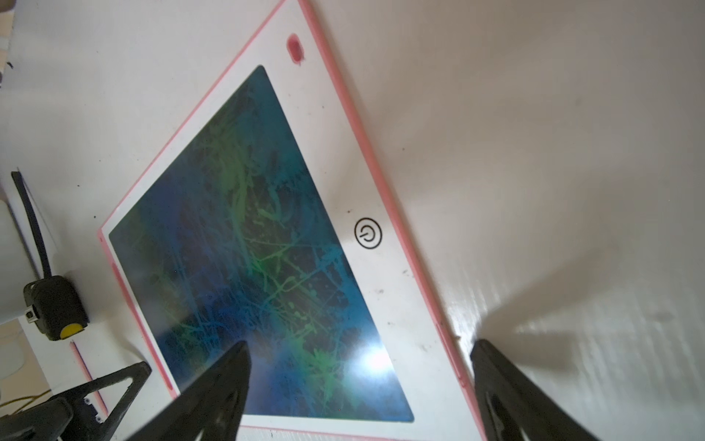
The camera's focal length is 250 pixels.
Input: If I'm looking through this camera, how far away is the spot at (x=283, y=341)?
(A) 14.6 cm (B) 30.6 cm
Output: (A) 14.6 cm
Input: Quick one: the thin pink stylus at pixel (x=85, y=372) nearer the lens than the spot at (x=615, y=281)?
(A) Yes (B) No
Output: (B) No
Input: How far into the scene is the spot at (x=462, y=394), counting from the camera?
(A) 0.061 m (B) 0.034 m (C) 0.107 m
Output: (C) 0.107 m
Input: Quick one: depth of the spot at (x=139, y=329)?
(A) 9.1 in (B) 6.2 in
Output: (A) 9.1 in
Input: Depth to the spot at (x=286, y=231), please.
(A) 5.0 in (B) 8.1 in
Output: (A) 5.0 in
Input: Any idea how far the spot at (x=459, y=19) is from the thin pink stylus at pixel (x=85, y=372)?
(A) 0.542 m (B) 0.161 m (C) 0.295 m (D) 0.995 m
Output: (A) 0.542 m
